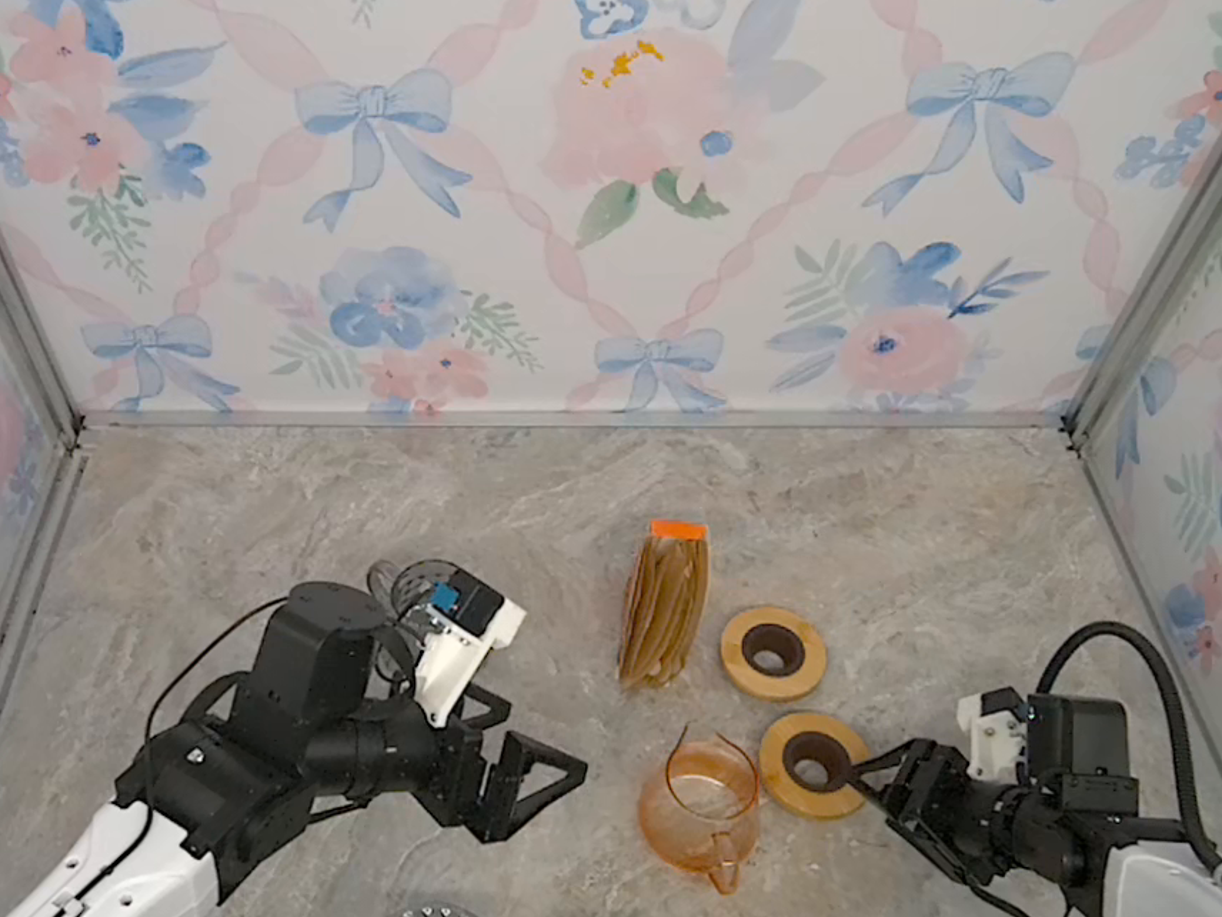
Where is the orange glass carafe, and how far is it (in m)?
(691, 822), 0.952 m
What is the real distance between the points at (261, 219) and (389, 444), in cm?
28.4
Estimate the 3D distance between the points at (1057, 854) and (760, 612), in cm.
42.6
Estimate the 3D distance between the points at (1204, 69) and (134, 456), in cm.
114.1
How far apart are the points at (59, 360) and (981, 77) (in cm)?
100.3
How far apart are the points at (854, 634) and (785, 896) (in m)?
0.290
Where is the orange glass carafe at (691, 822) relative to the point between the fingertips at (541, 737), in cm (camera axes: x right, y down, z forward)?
13.9, 11.7, 21.5
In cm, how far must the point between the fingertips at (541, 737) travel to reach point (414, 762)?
11.8
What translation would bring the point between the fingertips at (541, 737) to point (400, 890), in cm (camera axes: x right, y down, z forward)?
-11.4, 15.8, 15.5
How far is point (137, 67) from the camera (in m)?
0.961
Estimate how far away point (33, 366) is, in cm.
118.9
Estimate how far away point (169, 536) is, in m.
1.132
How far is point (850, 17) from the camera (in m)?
0.933
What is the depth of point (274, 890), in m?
0.893
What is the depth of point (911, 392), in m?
1.271
